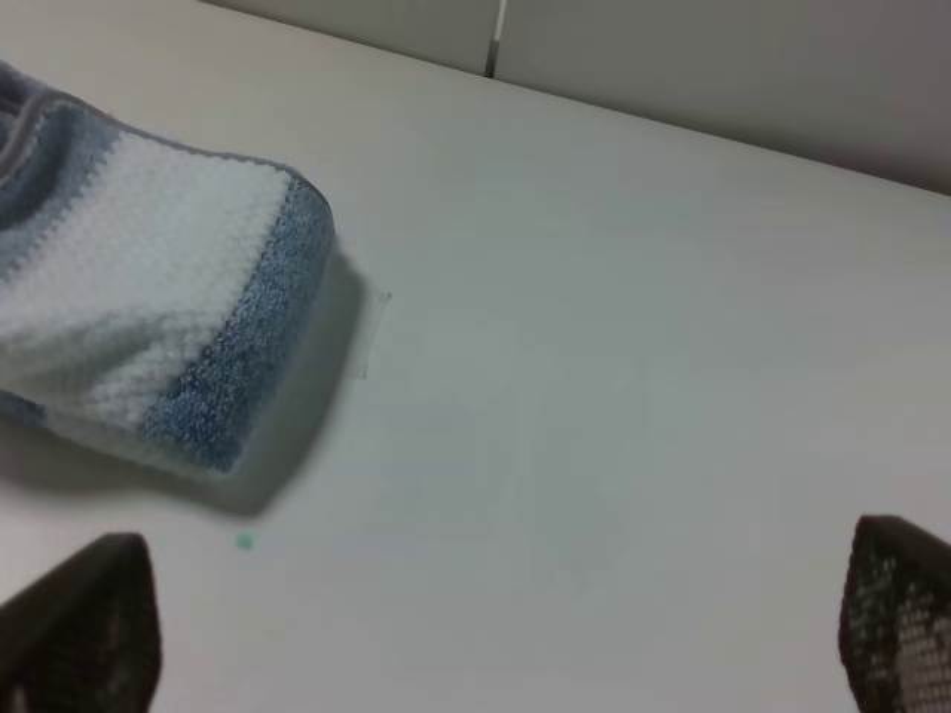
In the pointing direction, the distance still to close between the jaws and the towel seen at (135, 329) is 0.263 m.
The arm's lateral step to align the jaws with the towel seen at (135, 329) is 0.138 m left.
